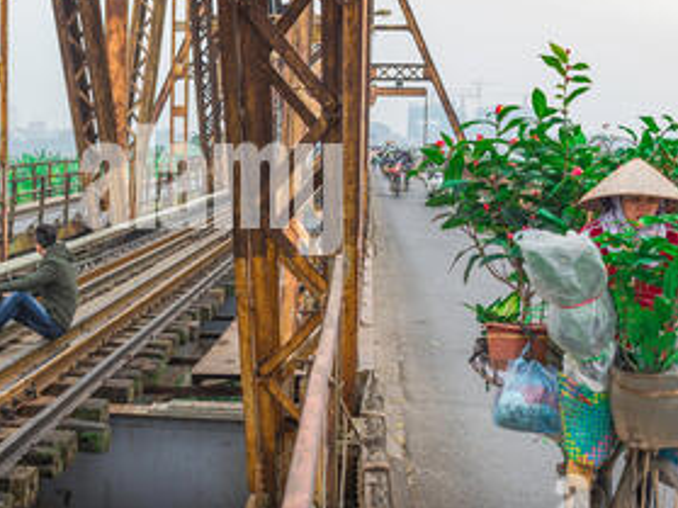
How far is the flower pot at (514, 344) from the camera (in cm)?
457.8
